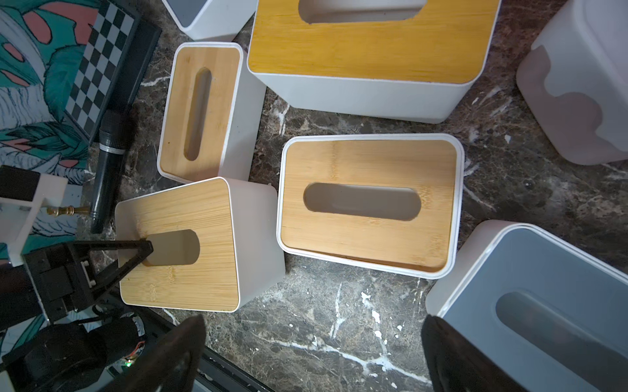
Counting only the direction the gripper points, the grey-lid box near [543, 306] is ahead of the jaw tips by 0.06 metres.
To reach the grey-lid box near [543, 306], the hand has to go right.
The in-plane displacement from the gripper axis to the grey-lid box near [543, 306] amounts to 0.18 metres right and 0.06 metres down.
